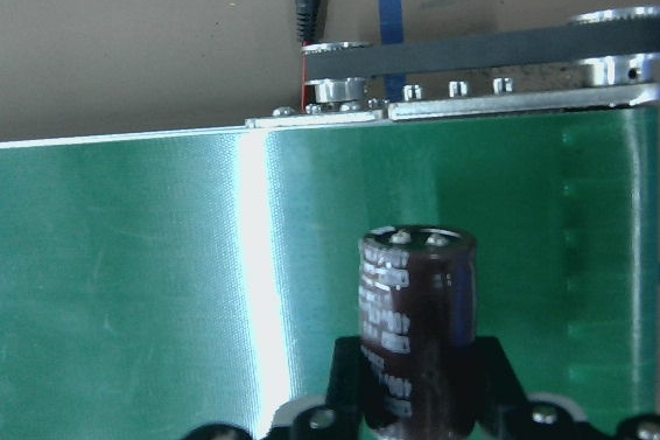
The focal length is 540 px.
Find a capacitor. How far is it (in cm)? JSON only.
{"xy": [415, 293], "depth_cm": 13.0}
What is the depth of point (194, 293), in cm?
20.3
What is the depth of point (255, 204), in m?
0.191
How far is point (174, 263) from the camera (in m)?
0.203
